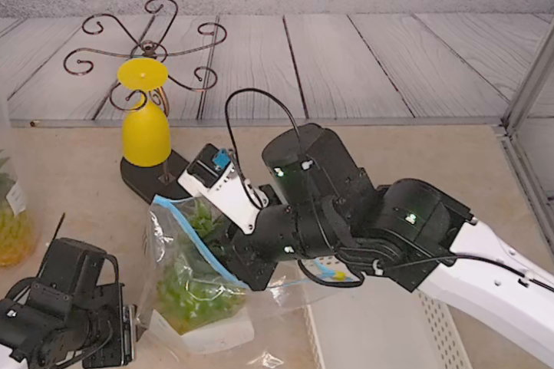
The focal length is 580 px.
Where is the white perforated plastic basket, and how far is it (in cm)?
(382, 359), 87.8 cm
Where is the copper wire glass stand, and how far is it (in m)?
(151, 174), 1.118 m
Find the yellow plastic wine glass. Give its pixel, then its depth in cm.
(146, 128), 89.7 cm
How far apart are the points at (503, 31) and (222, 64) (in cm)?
54.3
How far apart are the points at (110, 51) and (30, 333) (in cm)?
47.4
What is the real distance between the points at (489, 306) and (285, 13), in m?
0.746
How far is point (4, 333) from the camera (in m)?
0.566
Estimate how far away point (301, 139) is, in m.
0.510
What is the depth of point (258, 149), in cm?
120.1
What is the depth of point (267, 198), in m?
0.620
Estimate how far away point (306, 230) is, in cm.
53.9
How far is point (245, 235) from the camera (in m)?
0.575
